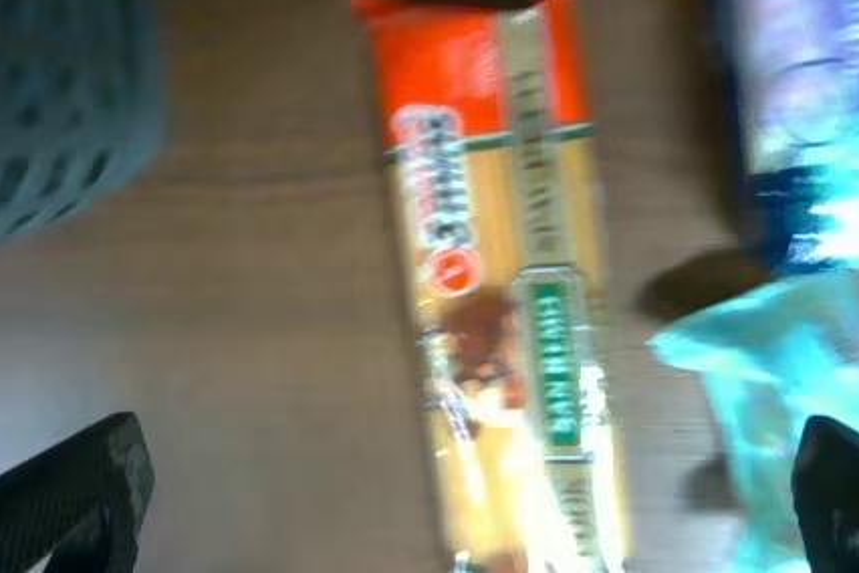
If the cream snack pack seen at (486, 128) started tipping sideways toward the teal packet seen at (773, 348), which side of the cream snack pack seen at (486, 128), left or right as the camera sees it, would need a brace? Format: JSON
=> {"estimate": "right"}
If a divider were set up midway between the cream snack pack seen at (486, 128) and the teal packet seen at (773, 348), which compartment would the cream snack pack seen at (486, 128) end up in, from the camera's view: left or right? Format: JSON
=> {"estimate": "left"}
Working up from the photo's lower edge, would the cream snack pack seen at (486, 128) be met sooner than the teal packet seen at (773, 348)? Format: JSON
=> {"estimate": "no"}
